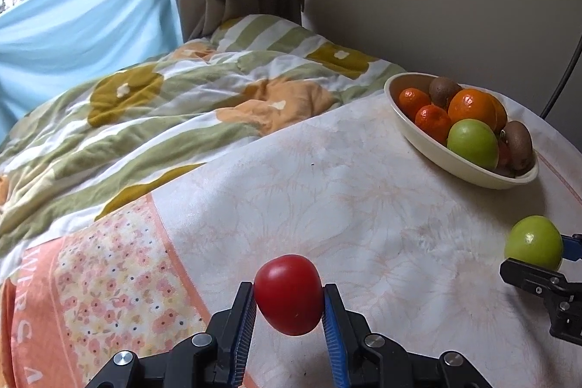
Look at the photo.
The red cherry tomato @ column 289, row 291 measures 3 centimeters across.
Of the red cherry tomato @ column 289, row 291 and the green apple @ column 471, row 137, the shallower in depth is the red cherry tomato.
